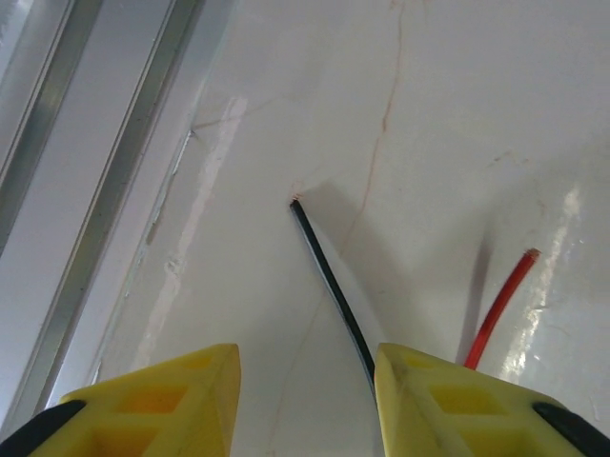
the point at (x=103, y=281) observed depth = 110 mm
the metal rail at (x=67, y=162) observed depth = 113 mm
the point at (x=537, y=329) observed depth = 106 mm
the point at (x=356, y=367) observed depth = 107 mm
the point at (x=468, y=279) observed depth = 107 mm
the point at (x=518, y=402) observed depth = 64 mm
